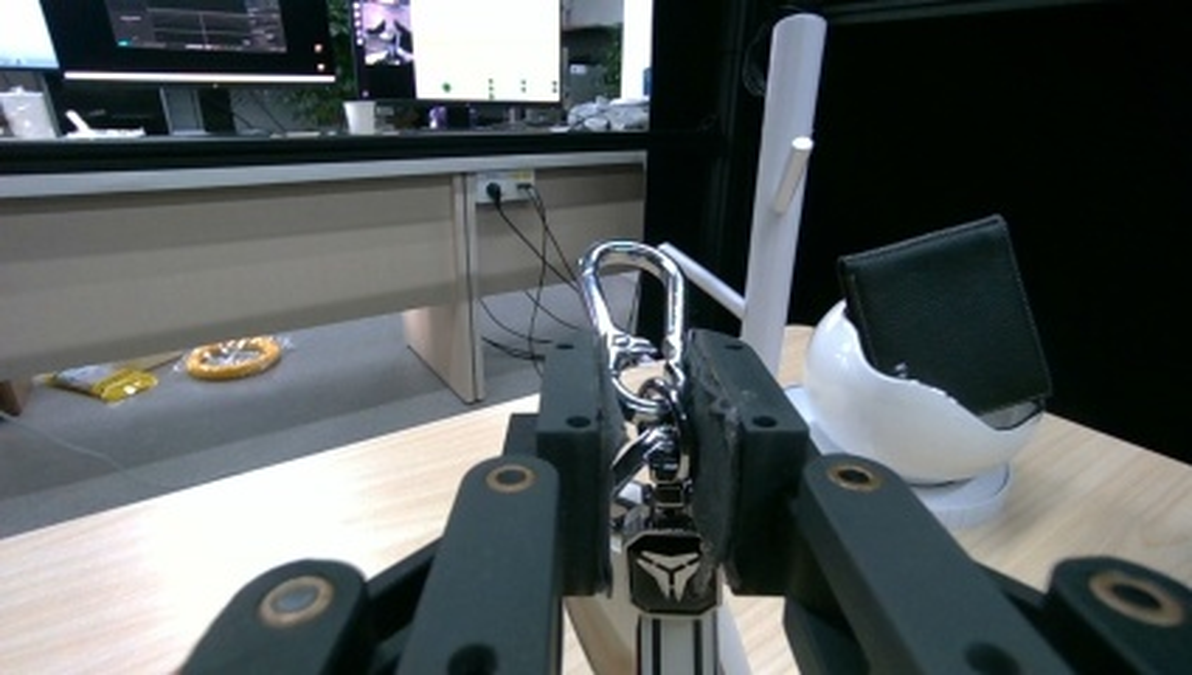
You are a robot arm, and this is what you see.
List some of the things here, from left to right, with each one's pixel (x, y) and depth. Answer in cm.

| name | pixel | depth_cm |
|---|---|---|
| yellow plastic bag | [102, 381] | 184.1 |
| orange ring | [206, 361] | 196.6 |
| computer monitor | [206, 49] | 161.1 |
| green plant | [321, 108] | 182.7 |
| white cup | [361, 116] | 153.8 |
| computer monitor | [425, 52] | 175.4 |
| white power strip | [513, 184] | 164.9 |
| white rack stand | [797, 46] | 24.1 |
| white round bowl | [915, 428] | 33.3 |
| black leather wallet | [948, 310] | 35.2 |

